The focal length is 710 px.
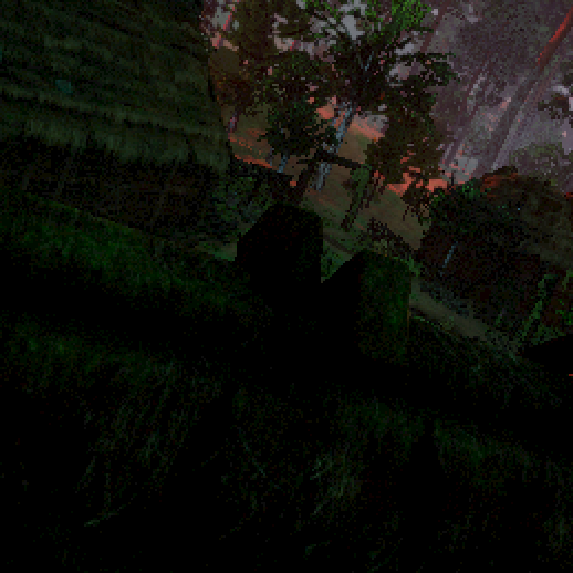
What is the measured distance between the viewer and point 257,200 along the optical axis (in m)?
33.1

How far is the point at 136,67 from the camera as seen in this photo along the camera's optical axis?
20895 millimetres

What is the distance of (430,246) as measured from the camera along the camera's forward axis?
1563 inches

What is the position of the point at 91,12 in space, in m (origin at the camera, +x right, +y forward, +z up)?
(-5.77, 20.09, 8.22)

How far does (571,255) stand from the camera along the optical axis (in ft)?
114

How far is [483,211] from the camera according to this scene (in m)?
32.3

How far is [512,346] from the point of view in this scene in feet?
98.5

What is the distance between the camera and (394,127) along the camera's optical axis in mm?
46435

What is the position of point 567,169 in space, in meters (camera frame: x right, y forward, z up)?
(28.31, 69.63, 12.20)

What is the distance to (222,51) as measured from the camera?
56291mm

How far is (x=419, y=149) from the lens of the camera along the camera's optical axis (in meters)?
55.3

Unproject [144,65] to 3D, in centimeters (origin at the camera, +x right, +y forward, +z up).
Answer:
(-438, 2121, 696)
